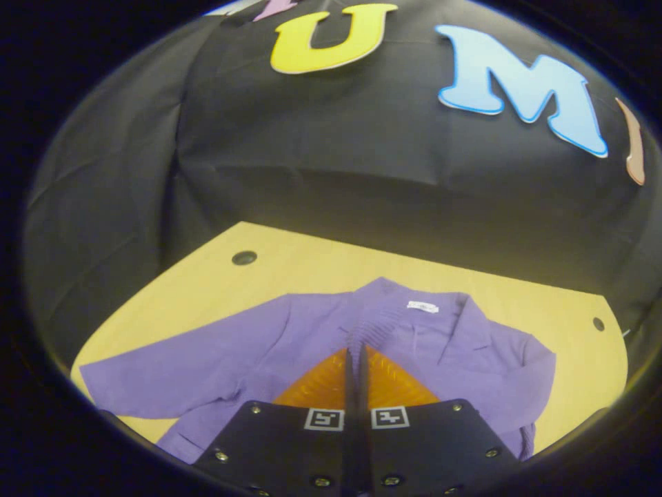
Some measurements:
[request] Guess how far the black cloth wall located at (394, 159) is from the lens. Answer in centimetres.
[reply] 33.0 centimetres.
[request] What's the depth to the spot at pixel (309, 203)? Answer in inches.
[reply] 17.5 inches.
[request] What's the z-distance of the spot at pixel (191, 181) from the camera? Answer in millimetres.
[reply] 553 millimetres.
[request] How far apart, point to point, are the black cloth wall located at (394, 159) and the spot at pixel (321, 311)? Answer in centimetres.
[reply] 29.0 centimetres.
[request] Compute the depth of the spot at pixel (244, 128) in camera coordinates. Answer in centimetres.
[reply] 40.2 centimetres.
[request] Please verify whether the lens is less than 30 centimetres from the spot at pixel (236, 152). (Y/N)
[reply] N.
